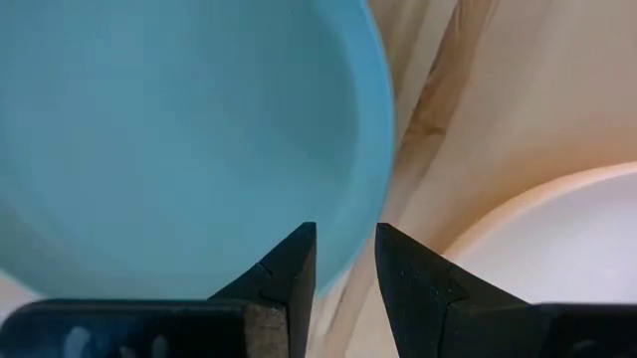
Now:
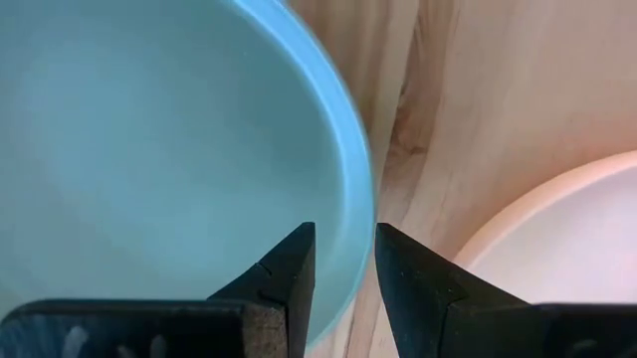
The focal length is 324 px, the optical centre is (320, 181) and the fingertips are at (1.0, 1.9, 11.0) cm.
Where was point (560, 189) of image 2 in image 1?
[561, 187]
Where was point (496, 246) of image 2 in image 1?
[488, 238]
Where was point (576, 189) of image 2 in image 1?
[575, 190]
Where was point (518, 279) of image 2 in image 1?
[506, 273]
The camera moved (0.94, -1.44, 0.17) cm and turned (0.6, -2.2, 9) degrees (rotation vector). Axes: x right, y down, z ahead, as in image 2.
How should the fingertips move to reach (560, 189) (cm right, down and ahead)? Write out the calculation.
Same point in image 1: (561, 187)
Lens distortion: small
Corrected for the turn = (561, 187) rotated by (-0.6, 2.2, -9) degrees = (579, 151)
Shift in y = 151 - 189 = -38 px
Pixels from centre = 151 - 181 = -30 px
Depth = (focal length × move down - pixels from centre × move ahead) / shift = (324 × (-1.44) - (-30) × 0.17) / (-38) = (-466.56 - (-5.1)) / (-38) = -461.46 / (-38) = 12.1 cm
Right of the camera ≈ 9.1 cm
Down from the camera ≈ 0.3 cm
Offset = (right, down, depth) - fingertips = (9.1, 0.3, 12.1) - (1.0, 1.9, 11.0) = (8.1, -1.6, 1.1) cm
Between the fingers? no
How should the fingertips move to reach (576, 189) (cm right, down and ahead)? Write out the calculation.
Same point in image 1: (575, 190)
Lens distortion: small
Corrected for the turn = (575, 190) rotated by (-0.6, 2.2, -9) degrees = (594, 151)
Shift in y = 151 - 189 = -38 px
Pixels from centre = 151 - 181 = -30 px
Depth = (focal length × move down - pixels from centre × move ahead) / shift = (324 × (-1.44) - (-30) × 0.17) / (-38) = (-466.56 - (-5.1)) / (-38) = -461.46 / (-38) = 12.1 cm
Right of the camera ≈ 9.7 cm
Down from the camera ≈ 0.3 cm
Offset = (right, down, depth) - fingertips = (9.7, 0.3, 12.1) - (1.0, 1.9, 11.0) = (8.7, -1.6, 1.1) cm
Between the fingers? no
